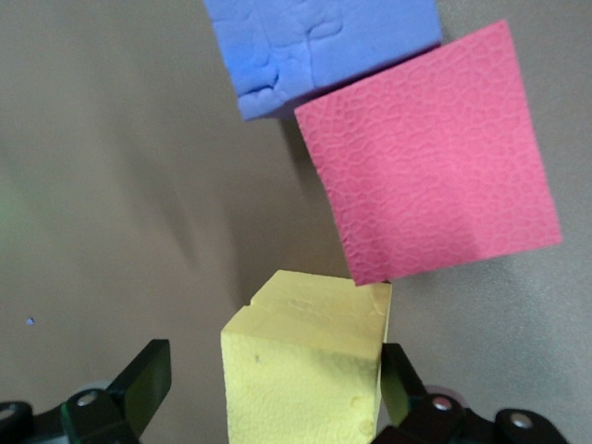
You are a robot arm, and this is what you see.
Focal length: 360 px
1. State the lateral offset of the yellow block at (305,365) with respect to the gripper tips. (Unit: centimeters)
right 1.3
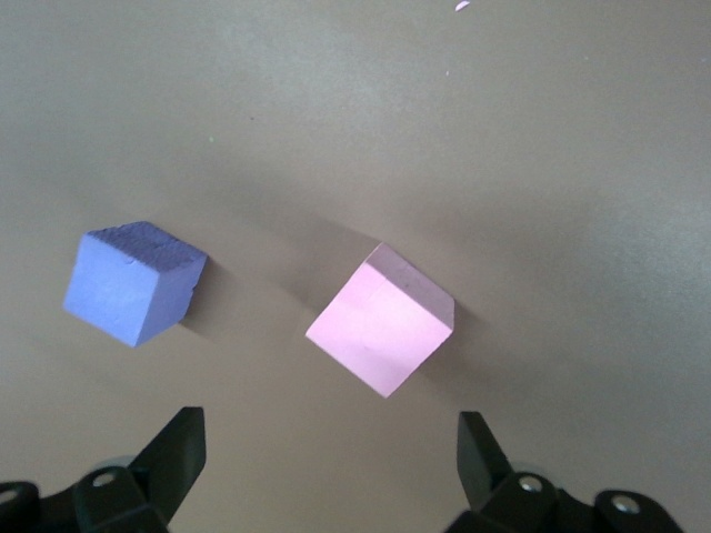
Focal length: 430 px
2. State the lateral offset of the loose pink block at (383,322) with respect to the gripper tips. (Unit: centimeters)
right 2.4
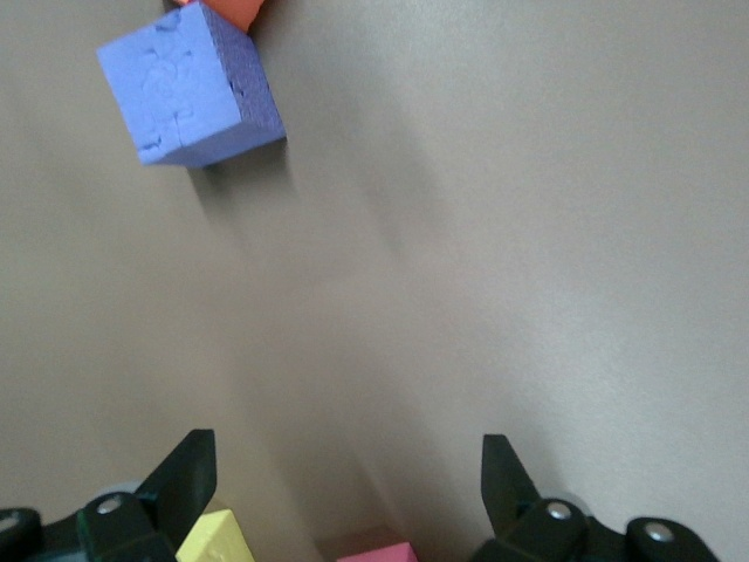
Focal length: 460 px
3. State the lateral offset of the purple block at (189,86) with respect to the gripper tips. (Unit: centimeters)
left 8.3
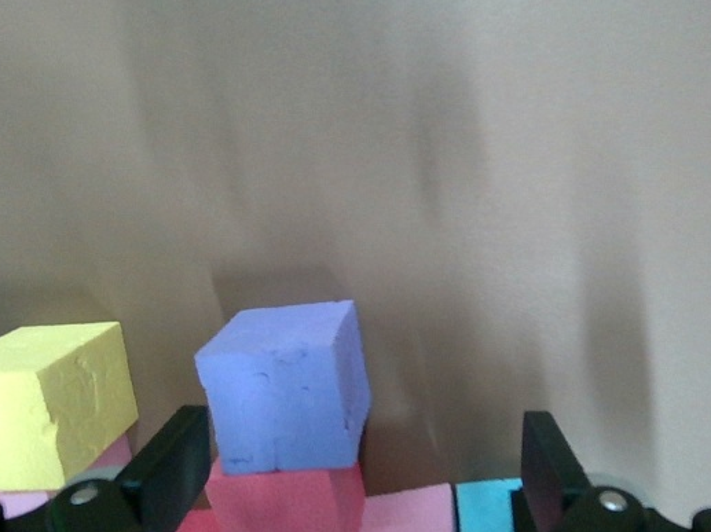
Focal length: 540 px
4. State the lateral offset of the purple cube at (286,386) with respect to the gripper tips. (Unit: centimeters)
left 3.8
